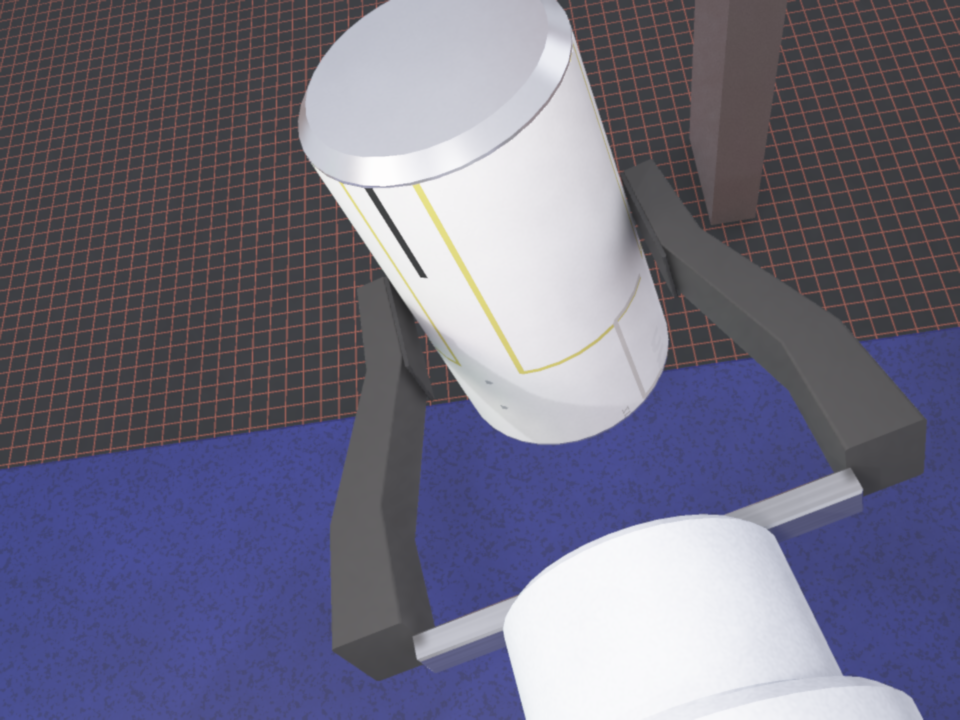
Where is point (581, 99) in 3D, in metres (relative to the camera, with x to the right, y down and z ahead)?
(0.022, -0.057, 0.208)

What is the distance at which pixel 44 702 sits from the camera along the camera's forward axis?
46.1cm

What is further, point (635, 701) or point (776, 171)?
point (776, 171)

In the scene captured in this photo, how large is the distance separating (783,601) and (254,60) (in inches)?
72.01

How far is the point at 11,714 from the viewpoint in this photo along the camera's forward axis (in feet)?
1.513

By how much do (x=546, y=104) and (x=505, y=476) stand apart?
0.302 meters

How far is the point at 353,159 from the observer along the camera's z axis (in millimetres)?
200

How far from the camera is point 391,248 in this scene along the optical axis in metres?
0.219

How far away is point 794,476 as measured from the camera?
452 millimetres

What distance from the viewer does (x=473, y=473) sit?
0.480 m

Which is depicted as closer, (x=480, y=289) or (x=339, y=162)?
(x=339, y=162)

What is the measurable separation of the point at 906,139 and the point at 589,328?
4.723 ft

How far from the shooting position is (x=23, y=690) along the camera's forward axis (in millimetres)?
466

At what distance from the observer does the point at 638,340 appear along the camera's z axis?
264mm

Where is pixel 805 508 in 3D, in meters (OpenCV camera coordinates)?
(0.063, 0.029, 0.184)

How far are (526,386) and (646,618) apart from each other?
10.7cm

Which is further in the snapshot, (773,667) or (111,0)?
(111,0)
